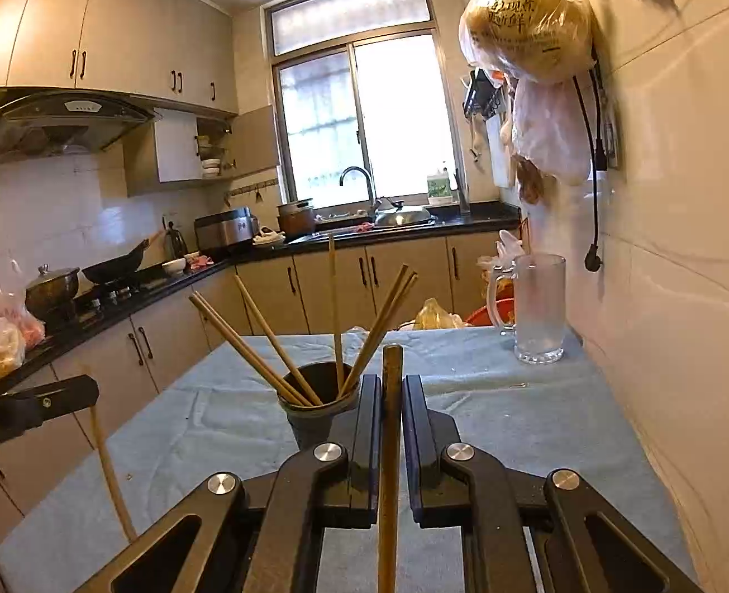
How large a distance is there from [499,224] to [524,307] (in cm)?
105.6

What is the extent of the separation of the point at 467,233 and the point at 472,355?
1.030 m

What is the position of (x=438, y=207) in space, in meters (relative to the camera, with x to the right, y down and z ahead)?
(0.436, -0.530, 1.969)

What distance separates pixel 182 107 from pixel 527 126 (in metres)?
1.824

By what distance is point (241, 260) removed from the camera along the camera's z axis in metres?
1.739

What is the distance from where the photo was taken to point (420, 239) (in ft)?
4.929

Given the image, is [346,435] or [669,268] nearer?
[346,435]

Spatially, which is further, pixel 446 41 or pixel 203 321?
pixel 446 41

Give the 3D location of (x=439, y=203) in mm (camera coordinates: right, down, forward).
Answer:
(449, -557, 1976)

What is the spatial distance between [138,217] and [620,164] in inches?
85.01

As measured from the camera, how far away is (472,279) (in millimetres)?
1495

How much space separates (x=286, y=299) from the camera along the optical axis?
68.96 inches

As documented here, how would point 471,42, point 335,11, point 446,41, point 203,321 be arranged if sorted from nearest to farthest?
point 471,42 < point 203,321 < point 446,41 < point 335,11

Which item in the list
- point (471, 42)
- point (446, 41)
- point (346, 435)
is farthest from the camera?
point (446, 41)

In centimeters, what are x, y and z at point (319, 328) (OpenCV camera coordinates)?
(-23.5, 16.4, 176.4)

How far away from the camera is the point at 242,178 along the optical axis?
2.169m

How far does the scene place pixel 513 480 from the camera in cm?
6.9

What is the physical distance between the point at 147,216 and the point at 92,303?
898mm

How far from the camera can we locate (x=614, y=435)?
0.917 ft

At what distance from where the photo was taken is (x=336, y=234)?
1.781 meters

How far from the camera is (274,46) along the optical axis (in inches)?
77.59

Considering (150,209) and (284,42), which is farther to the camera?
(284,42)

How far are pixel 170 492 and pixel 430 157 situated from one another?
2.100 m
